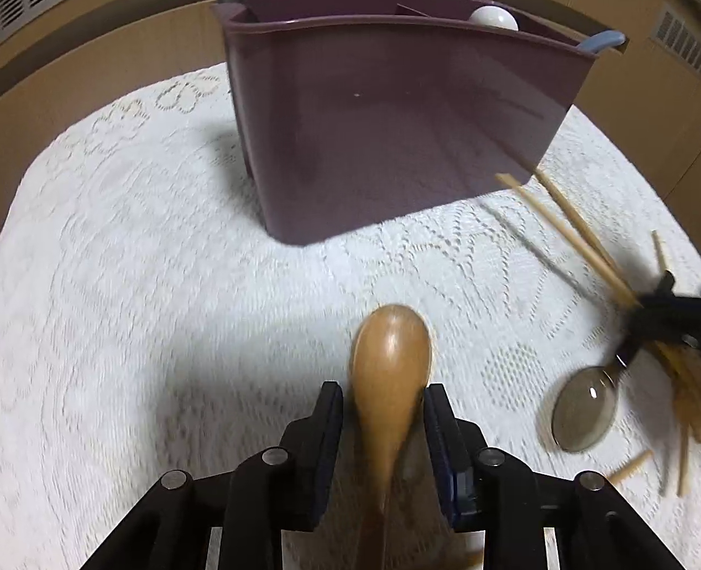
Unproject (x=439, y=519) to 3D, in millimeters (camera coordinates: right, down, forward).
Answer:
(32, 87, 102)

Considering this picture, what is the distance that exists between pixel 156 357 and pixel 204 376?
26 millimetres

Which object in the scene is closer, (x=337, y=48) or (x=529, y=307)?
(x=337, y=48)

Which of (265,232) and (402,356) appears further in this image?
(265,232)

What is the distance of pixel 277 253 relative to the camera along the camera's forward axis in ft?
0.527

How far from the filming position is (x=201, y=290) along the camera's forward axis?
0.148 meters

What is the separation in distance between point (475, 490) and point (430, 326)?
3.31 inches

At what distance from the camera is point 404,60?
3.81 inches

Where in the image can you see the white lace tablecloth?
(130, 259)

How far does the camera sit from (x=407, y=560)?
0.093 metres

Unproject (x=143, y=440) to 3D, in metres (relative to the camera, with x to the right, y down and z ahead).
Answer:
(-0.087, 0.062, 0.111)

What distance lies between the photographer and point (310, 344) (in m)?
0.138

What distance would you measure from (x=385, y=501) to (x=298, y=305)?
0.087 metres

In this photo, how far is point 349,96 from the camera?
103 millimetres

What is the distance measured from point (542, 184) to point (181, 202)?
23.4 cm

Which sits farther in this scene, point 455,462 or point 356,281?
point 356,281

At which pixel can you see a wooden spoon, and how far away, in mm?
(391,359), 119 mm

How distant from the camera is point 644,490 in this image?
0.321ft

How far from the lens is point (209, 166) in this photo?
0.194m

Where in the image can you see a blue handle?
(603, 40)

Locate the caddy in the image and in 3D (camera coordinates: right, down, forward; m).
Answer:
(391, 138), at (0.015, -0.059, 0.127)
